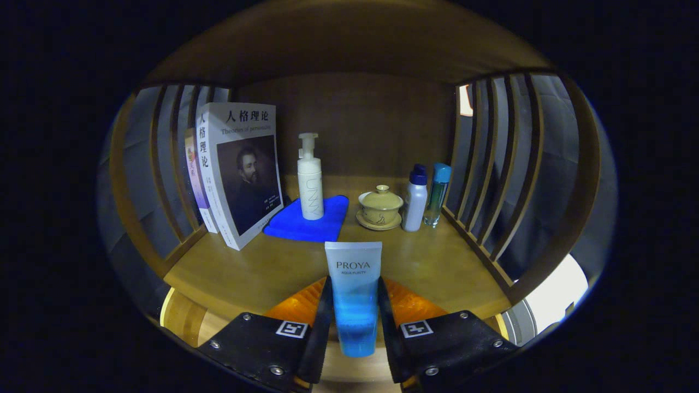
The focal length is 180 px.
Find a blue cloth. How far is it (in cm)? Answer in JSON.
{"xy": [290, 227], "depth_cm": 29.2}
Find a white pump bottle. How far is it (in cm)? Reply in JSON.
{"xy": [309, 172], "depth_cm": 29.4}
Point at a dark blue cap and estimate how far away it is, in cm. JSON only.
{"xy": [418, 175], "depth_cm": 27.9}
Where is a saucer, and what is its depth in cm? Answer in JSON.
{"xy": [389, 225], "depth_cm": 31.6}
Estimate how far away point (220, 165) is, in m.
0.192
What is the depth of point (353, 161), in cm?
38.9
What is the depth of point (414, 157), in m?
0.382
